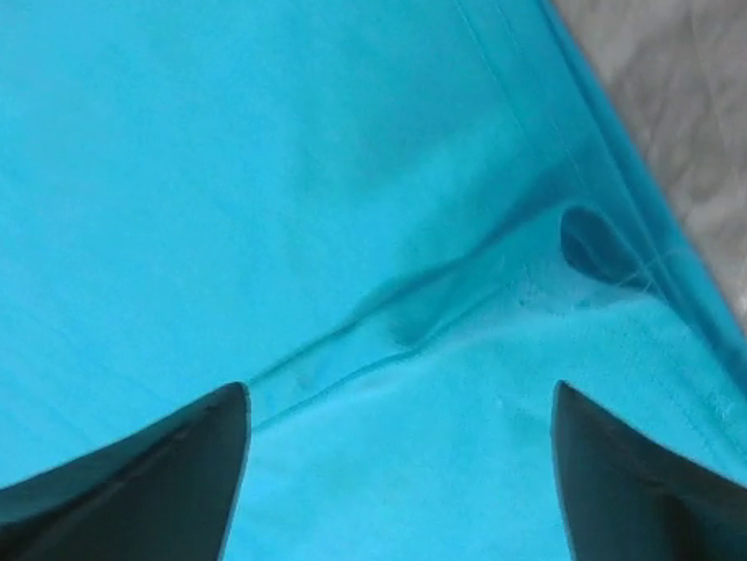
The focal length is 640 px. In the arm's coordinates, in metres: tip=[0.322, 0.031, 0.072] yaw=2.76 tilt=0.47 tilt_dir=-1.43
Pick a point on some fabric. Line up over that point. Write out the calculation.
Fabric: pixel (330, 172)
Going straight down, the gripper lands at: (451, 299)
Offset right in the picture ≈ -0.037 m
Offset up in the picture ≈ 0.038 m
Picture right, in the arm's axes = (cos(yaw), sin(yaw)) = (cos(2.76), sin(2.76)) = (-0.928, 0.372)
Picture up, in the arm's axes = (-sin(yaw), cos(yaw)) = (-0.372, -0.928)
Move = offset right × picture right + offset up × picture up = -0.037 × (-0.928, 0.372) + 0.038 × (-0.372, -0.928) = (0.020, -0.049) m
New position = tip + move = (0.322, 0.031) + (0.020, -0.049) = (0.342, -0.018) m
Length of the move = √(0.020² + (-0.049)²) = 0.053 m
Lined up before moving (within 0.02 m)? 0.053 ≥ 0.02, so no
